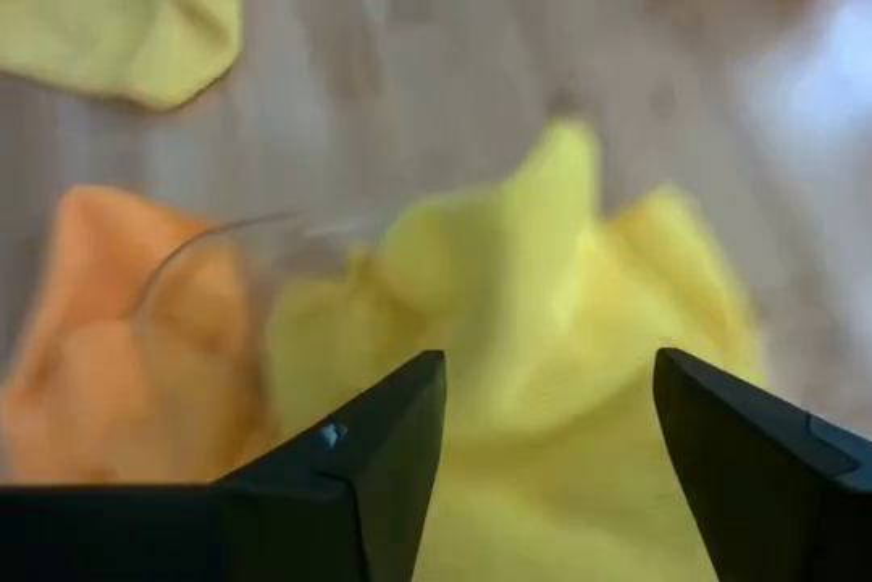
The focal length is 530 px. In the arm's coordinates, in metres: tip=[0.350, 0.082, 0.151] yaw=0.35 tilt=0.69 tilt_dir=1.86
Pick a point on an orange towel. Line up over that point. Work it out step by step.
Orange towel: at (105, 421)
Going straight down, the gripper lands at: (538, 411)
Error right in the image ≈ -0.175 m
Error up in the image ≈ 0.000 m
Image right, in the arm's axes = (cos(yaw), sin(yaw)) = (cos(0.35), sin(0.35)) = (0.939, 0.343)
Image up, in the arm's axes = (-sin(yaw), cos(yaw)) = (-0.343, 0.939)
Move = error right × image right + error up × image up = -0.175 × (0.939, 0.343) + 0.000 × (-0.343, 0.939) = (-0.164, -0.060) m
New position = tip + move = (0.350, 0.082) + (-0.164, -0.060) = (0.186, 0.022) m
Distance to move = √((-0.164)² + (-0.060)²) = 0.175 m
Already lined up (within 0.02 m)? 0.175 ≥ 0.02, so no
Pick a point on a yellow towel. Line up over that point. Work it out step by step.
Yellow towel: at (146, 50)
Going straight down, the gripper lands at: (538, 411)
Error right in the image ≈ -0.207 m
Error up in the image ≈ 0.198 m
Image right, in the arm's axes = (cos(yaw), sin(yaw)) = (cos(0.35), sin(0.35)) = (0.939, 0.343)
Image up, in the arm's axes = (-sin(yaw), cos(yaw)) = (-0.343, 0.939)
Move = error right × image right + error up × image up = -0.207 × (0.939, 0.343) + 0.198 × (-0.343, 0.939) = (-0.262, 0.115) m
New position = tip + move = (0.350, 0.082) + (-0.262, 0.115) = (0.088, 0.197) m
Distance to move = √((-0.262)² + 0.115²) = 0.286 m
Already lined up (within 0.02 m)? 0.286 ≥ 0.02, so no
